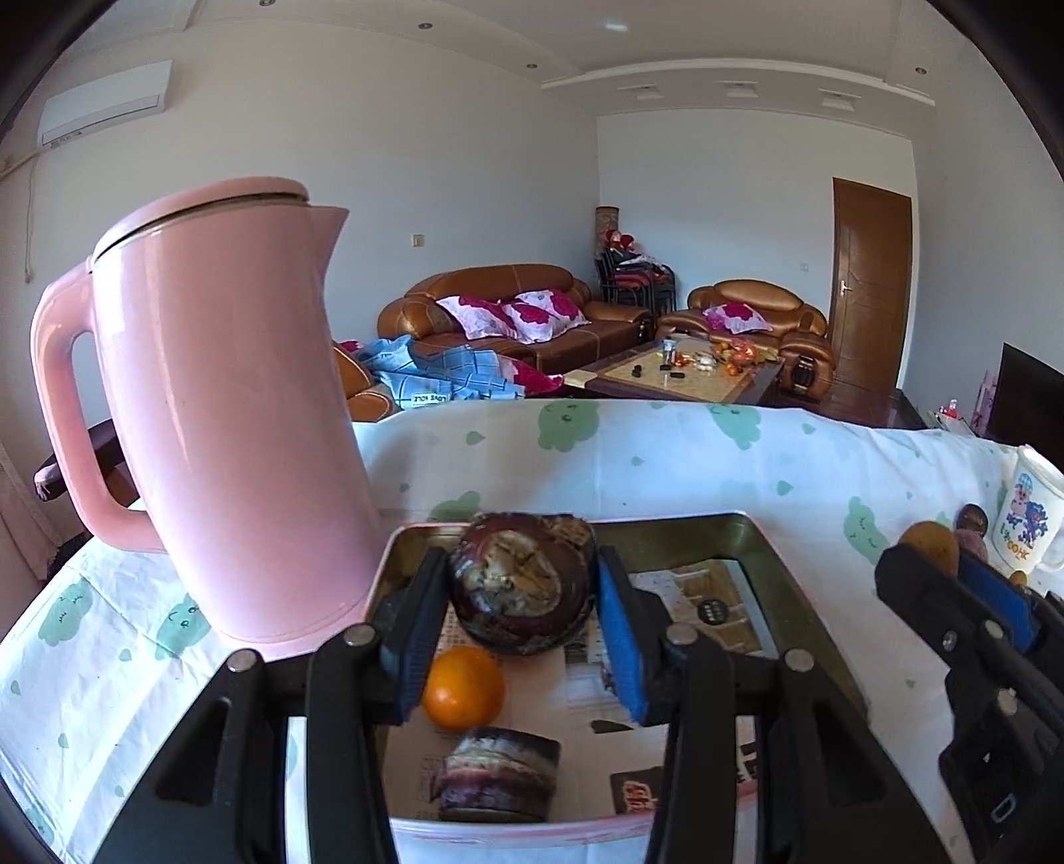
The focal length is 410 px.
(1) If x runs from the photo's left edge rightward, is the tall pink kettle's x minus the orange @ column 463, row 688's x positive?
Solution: no
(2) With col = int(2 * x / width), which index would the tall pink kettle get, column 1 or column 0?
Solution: column 0
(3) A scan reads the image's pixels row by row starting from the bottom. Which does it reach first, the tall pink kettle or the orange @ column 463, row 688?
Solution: the orange
